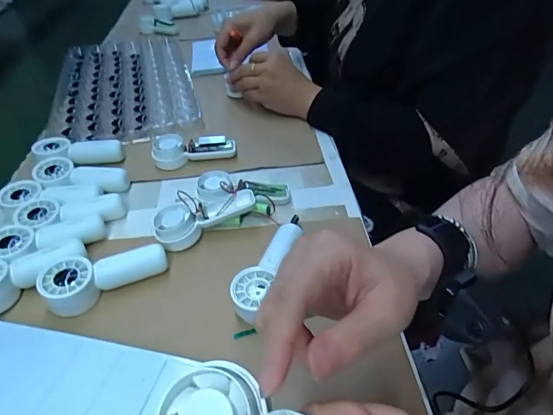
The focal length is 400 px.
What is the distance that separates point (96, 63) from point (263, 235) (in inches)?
22.59

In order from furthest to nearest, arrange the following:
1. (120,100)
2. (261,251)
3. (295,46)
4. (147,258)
(295,46), (120,100), (261,251), (147,258)

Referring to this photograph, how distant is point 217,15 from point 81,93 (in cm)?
40.1

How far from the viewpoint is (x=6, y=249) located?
1.286 ft

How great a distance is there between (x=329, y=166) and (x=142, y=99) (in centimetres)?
34.2

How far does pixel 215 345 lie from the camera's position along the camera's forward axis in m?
0.409

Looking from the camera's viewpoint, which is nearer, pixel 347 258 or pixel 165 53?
pixel 347 258

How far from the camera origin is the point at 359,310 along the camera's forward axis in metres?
0.194

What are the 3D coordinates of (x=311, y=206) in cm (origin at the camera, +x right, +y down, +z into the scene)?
(4.1, -0.1, 46.8)

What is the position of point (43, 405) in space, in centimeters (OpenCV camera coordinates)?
(-16.9, 14.4, 28.9)

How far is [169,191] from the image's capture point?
0.501 m

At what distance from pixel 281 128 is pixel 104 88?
0.334 metres

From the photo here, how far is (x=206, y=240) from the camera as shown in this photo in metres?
0.434

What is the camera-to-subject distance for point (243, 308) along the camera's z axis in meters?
0.335

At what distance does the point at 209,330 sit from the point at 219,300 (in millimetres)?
32

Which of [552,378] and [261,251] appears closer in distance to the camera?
[552,378]

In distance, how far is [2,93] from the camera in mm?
1117

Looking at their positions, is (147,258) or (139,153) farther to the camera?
(139,153)

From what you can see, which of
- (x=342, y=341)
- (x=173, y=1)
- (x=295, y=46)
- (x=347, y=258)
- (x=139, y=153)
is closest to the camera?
(x=342, y=341)

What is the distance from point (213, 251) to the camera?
43.4cm

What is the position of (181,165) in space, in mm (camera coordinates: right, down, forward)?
(-126, -57, 531)

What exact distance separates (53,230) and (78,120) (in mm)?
272

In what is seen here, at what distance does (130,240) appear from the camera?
44.3 cm
